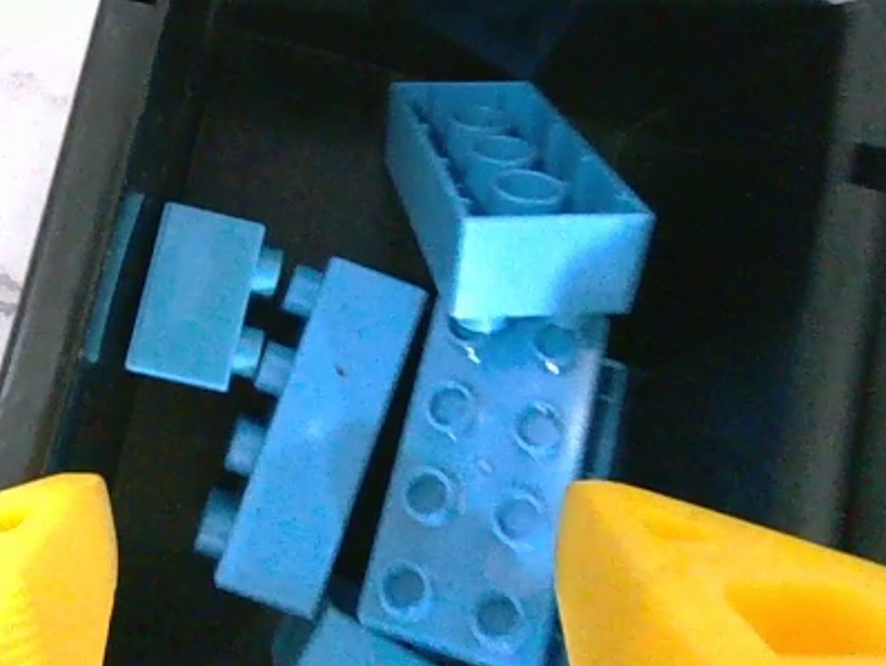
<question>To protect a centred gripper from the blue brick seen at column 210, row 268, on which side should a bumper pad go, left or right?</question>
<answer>left</answer>
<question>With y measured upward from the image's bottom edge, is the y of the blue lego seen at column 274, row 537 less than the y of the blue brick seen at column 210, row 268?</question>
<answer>yes</answer>
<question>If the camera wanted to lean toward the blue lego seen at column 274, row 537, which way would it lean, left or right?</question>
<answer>left</answer>
